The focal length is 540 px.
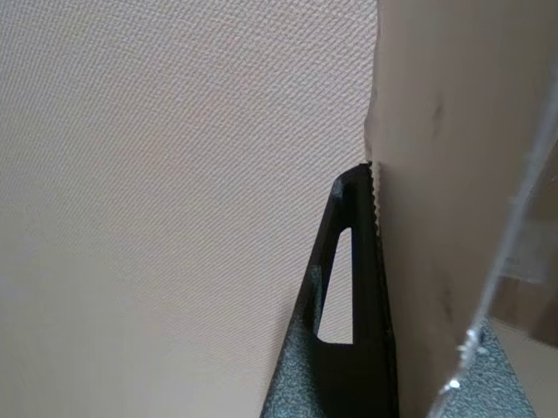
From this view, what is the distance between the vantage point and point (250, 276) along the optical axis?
8.42 inches

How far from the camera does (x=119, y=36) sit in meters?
0.17

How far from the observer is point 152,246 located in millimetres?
231

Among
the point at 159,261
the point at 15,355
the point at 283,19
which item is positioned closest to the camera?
the point at 283,19

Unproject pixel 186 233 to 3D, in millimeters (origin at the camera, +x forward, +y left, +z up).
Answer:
(215, 36, -10)

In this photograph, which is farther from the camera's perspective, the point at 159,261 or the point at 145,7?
the point at 159,261

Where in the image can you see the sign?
(454, 121)

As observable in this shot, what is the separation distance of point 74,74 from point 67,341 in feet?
0.69

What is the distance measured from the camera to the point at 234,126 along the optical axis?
0.551ft

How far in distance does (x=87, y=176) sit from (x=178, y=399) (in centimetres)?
16.7

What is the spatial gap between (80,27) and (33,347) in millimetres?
275

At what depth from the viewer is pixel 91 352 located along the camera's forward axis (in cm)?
33.6

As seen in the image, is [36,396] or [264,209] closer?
[264,209]

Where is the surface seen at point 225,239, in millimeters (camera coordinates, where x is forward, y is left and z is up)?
(206, 20, -12)

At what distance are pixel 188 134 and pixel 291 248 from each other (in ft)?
0.18

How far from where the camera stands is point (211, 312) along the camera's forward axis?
0.800 feet

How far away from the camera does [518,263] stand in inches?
5.31

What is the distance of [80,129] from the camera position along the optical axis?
204 mm
